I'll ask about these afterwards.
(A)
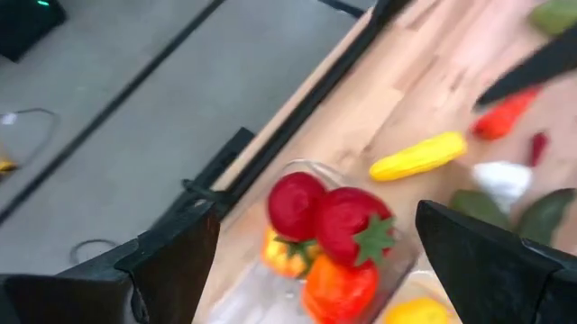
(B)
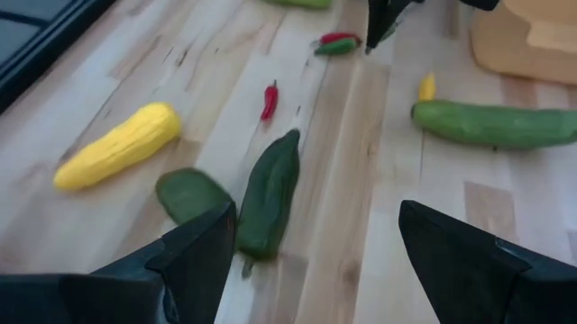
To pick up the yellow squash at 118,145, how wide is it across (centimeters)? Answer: approximately 3.4 centimetres
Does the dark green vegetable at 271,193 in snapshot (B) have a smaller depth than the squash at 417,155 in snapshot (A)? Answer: yep
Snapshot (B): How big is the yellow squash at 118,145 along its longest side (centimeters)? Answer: approximately 11.9 centimetres
